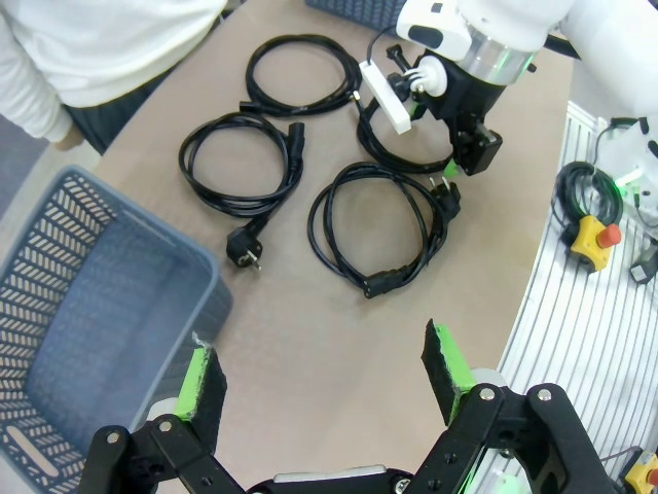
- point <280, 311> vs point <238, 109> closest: Point <280, 311>.
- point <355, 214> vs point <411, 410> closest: Point <411, 410>.
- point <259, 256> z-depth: 41 cm.
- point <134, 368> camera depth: 38 cm.
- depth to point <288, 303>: 42 cm.
